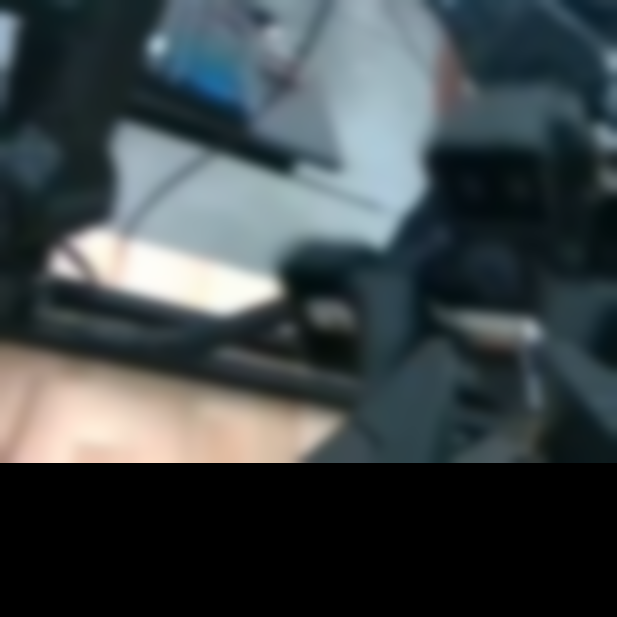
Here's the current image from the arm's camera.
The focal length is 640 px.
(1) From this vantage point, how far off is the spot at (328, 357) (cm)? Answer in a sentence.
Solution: The camera depth at the spot at (328, 357) is 28.1 cm.
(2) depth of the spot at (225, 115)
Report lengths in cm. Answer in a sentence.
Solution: From the lens, the spot at (225, 115) is about 88.3 cm away.
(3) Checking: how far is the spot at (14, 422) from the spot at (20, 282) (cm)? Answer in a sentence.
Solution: The distance of the spot at (14, 422) from the spot at (20, 282) is about 10.7 cm.
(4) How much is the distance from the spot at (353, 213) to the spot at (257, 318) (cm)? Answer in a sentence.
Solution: The distance separating the spot at (353, 213) and the spot at (257, 318) is roughly 215.0 cm.
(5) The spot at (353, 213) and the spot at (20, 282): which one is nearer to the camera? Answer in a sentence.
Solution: The nearer to the camera, of the spot at (353, 213) and the spot at (20, 282), is the spot at (20, 282).
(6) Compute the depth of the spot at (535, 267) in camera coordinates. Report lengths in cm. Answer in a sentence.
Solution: The distance from the camera to the spot at (535, 267) is 22.7 cm.
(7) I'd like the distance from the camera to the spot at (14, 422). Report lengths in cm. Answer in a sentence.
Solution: The estimated depth of the spot at (14, 422) from the camera is 49.5 cm.
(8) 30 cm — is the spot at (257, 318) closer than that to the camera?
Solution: No.
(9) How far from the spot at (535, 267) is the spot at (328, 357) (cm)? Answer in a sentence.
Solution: From the spot at (328, 357) to the spot at (535, 267) it is 10.1 cm.
